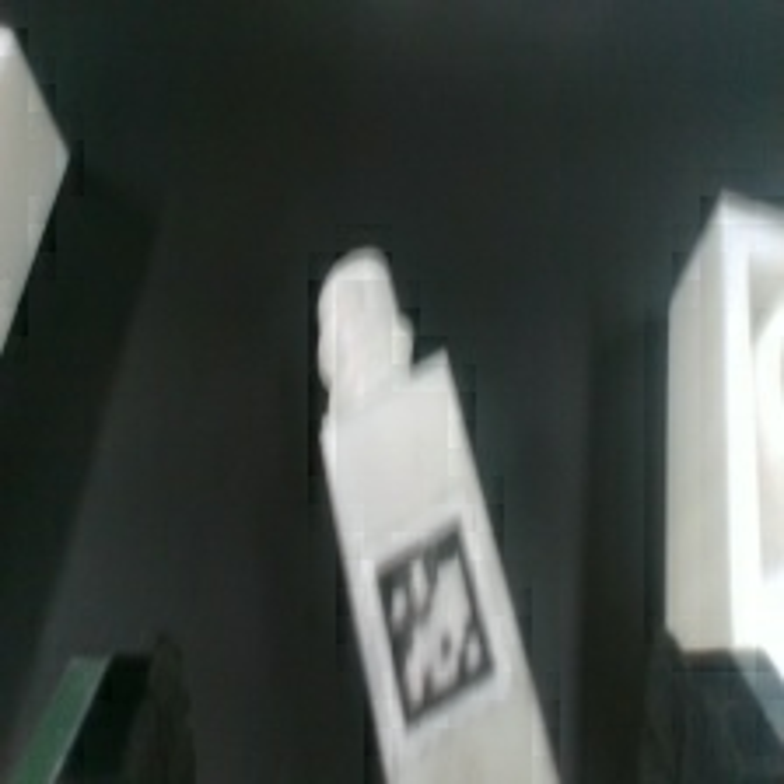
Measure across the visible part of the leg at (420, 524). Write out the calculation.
Real span ≈ 3.1 cm
Opposite edges: (338, 544), (485, 509)
Apparent span = √((485 - 338)² + (544 - 509)²) = 151 px
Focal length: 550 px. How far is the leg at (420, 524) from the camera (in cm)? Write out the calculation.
Distance from the camera = focal length · real span / apparent span = 550 · 3.1 / 151 = 11.3 cm
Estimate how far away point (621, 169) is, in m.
0.17
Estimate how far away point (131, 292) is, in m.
0.16
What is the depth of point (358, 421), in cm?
12.1
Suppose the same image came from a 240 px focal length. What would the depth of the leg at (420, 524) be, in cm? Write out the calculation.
Distance from the camera = focal length · real span / apparent span = 240 · 3.1 / 151 = 4.9 cm
